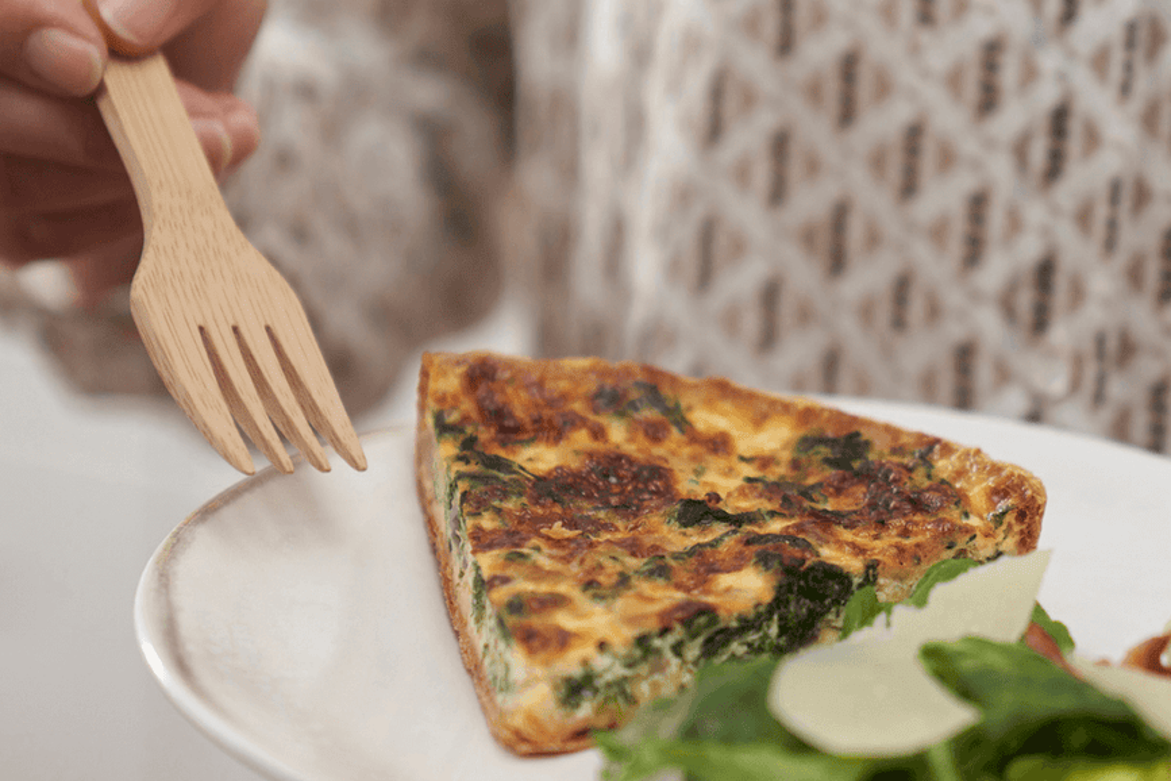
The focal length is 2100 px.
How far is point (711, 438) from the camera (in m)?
0.427
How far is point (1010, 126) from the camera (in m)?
0.518
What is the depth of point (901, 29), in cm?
52.4
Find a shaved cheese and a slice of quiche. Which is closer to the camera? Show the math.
Shaved cheese: pixel (892, 670), depth ≈ 31.8 cm
Slice of quiche: pixel (671, 524), depth ≈ 38.5 cm
Comparison: 31.8 < 38.5
Answer: shaved cheese
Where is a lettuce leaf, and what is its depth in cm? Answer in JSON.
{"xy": [765, 770], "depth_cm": 30.4}
